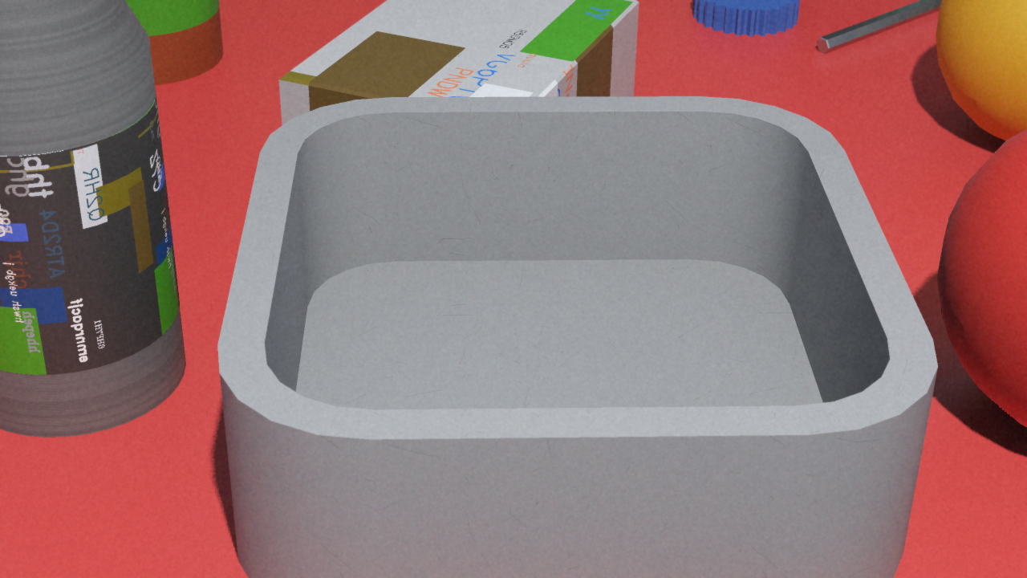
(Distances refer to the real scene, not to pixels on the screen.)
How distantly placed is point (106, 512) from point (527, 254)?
0.12m

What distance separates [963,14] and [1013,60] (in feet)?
0.06

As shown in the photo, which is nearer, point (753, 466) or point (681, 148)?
point (753, 466)

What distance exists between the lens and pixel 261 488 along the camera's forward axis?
10.34 inches

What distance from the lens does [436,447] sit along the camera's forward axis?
249 mm

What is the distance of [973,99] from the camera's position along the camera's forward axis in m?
0.41

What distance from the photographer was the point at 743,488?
10.07 inches

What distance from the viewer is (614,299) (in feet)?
1.17

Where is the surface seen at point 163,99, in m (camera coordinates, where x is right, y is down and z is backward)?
(-0.098, -0.053, -0.447)

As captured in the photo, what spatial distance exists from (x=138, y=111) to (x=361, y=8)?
220 millimetres

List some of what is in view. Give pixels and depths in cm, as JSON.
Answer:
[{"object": "tray", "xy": [568, 313], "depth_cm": 35.0}]

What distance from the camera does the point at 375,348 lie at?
337 mm

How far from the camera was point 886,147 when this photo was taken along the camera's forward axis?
1.404 feet

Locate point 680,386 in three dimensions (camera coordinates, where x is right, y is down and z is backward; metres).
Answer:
(0.034, 0.020, -0.327)

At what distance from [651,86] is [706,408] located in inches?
8.55

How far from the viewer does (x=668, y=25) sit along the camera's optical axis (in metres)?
0.50

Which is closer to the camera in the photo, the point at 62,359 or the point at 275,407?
the point at 275,407

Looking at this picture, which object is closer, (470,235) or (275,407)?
(275,407)
